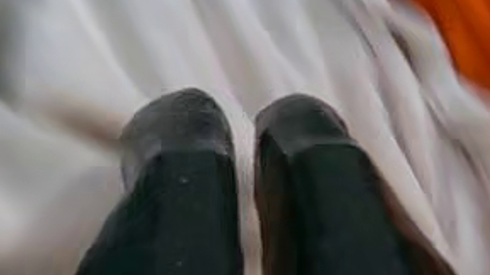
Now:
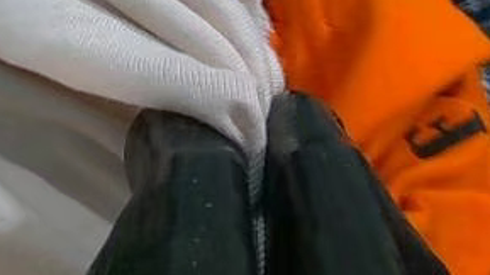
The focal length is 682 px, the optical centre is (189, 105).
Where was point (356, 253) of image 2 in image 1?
on the gripper
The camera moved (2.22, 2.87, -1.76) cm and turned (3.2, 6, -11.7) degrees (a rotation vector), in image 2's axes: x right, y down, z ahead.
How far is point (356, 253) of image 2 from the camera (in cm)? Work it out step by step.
Same point in image 1: it moves with the camera, so can't triangulate
Estimated depth ≈ 6.3 cm
